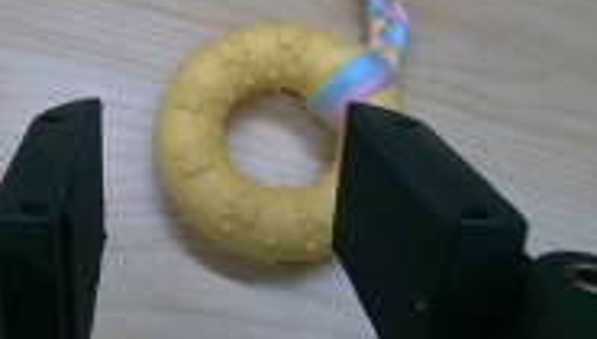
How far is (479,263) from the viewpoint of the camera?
7.9 centimetres

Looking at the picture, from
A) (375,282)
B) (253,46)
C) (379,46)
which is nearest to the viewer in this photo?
(375,282)

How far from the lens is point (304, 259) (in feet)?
0.606

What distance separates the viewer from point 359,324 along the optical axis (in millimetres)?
194

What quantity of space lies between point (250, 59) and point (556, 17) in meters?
0.111

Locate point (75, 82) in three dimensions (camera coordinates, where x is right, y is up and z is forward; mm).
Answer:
(-67, 26, 204)

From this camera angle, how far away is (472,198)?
0.271 feet

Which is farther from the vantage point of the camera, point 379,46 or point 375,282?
point 379,46

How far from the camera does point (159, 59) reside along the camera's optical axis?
21.2 cm

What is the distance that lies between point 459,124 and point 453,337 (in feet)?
0.487

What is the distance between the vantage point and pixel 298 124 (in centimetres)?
21.2

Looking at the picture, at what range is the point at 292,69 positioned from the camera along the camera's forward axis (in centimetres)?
19.8

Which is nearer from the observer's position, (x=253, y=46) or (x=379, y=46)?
(x=253, y=46)

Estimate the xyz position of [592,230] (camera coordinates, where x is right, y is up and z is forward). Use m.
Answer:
(0.081, -0.017, 0.219)

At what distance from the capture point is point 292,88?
204 mm

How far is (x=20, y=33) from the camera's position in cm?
20.7

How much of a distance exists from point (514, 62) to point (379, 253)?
0.159 meters

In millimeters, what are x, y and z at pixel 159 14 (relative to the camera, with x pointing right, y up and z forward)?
(-44, 49, 218)

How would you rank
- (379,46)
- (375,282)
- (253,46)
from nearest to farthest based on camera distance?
(375,282), (253,46), (379,46)

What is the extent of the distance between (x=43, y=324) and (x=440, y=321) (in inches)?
1.70

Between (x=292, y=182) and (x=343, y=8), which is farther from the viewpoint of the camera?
(x=343, y=8)

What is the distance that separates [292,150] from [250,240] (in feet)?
0.129

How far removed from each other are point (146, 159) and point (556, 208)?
11.8cm
